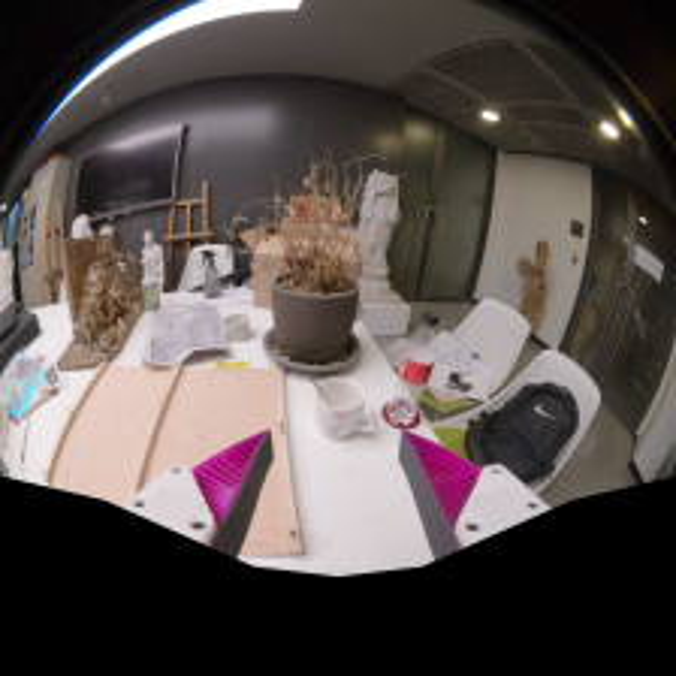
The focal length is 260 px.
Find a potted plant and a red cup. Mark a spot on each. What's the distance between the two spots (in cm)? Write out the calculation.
Potted plant: at (315, 297), depth ≈ 56.8 cm
Red cup: at (417, 372), depth ≈ 45.3 cm
Offset across the image ≈ 24.4 cm
Depth offset = 56.8 − 45.3 = 11.5 cm
Distance = √(offset across the image² + depth offset²) = √(24.4² + 11.5²) = 27.0 cm
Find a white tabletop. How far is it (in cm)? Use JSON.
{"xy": [348, 499], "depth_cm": 36.4}
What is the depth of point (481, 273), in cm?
370.4
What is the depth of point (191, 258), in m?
1.715
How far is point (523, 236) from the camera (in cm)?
280.2
